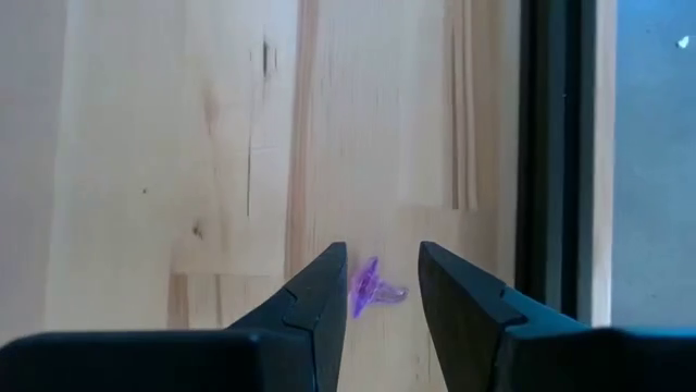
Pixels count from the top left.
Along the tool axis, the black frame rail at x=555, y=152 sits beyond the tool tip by 1.8 inches.
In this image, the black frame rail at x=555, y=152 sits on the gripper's right.
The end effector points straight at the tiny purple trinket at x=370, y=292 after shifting 0.2 inches to the left and 1.2 inches down.
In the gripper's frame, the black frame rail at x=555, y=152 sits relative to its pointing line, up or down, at 0.9 inches up.
